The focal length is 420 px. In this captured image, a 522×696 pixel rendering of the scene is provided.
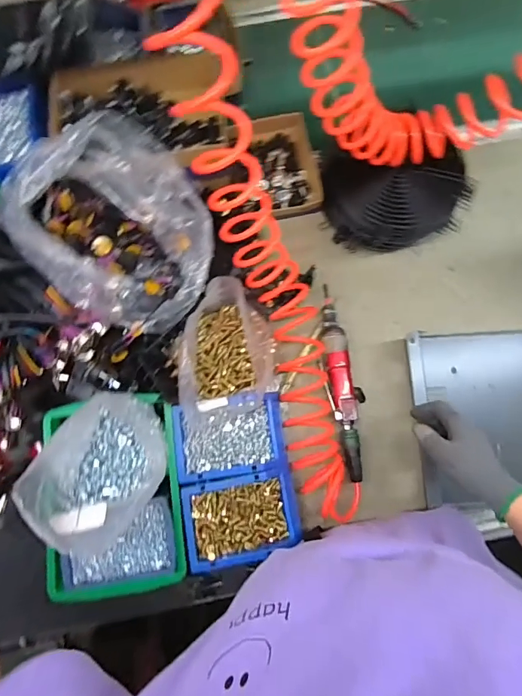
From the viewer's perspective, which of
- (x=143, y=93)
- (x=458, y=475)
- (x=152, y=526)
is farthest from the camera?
(x=143, y=93)

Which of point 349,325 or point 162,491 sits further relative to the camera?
point 349,325

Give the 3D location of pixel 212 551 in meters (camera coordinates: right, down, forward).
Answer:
(-0.063, 0.265, 0.571)

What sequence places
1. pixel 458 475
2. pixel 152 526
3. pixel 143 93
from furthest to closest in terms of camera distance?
pixel 143 93 > pixel 152 526 > pixel 458 475

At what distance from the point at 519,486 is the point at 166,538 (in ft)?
1.41

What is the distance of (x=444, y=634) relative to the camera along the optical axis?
26.4 centimetres

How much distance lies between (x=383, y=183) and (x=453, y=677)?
57.8cm

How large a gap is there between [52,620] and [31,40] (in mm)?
897

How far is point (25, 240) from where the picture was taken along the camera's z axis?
1.755ft

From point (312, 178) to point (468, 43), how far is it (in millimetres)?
386

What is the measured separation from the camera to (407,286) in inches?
27.47

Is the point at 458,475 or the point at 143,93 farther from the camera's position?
the point at 143,93

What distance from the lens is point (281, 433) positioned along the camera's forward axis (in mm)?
628

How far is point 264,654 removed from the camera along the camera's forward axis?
0.28 meters

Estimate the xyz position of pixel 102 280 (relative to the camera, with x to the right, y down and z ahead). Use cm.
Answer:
(-22.7, -9.7, 59.9)

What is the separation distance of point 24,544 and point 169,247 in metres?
0.47

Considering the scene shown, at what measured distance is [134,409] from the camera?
23.10 inches

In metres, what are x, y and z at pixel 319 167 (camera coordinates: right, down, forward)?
(0.101, -0.308, 0.696)

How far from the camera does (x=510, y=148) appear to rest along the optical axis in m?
0.68

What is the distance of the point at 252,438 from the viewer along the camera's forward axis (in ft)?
2.04

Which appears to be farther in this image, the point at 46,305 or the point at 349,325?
the point at 349,325

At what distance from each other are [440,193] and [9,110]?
0.70m

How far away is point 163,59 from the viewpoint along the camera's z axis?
697 millimetres
